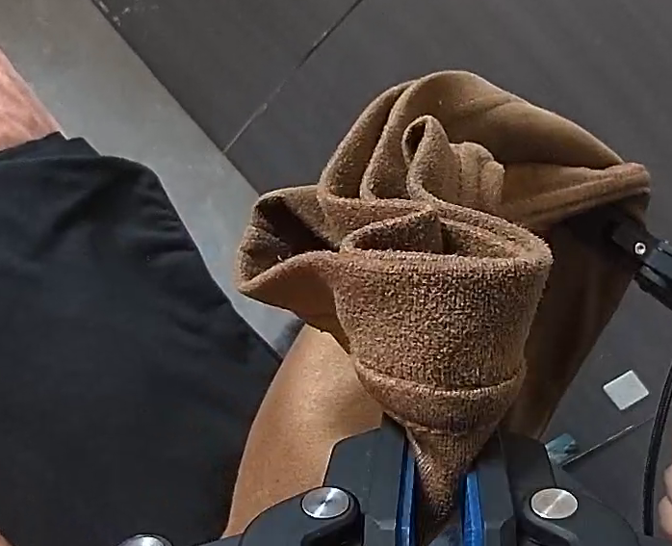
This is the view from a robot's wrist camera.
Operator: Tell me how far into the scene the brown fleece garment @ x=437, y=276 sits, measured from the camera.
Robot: 9 centimeters
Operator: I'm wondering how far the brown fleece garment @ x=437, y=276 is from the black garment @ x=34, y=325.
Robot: 34 centimeters
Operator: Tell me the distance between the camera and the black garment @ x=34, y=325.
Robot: 36 centimeters
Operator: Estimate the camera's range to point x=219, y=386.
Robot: 43 centimeters
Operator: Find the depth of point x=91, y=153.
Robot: 48 centimeters
